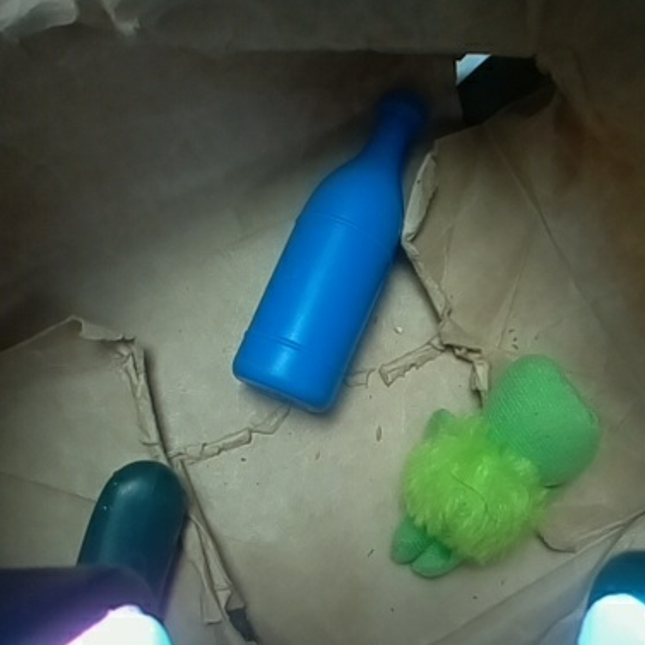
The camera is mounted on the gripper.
[request] I'm about to grab the blue bottle. How wide is it? Tell me briefly.
[reply] Looks like 1.3in.
[request] the depth at the blue bottle? Answer in a sentence.
[reply] The blue bottle sits about 6.7in away.
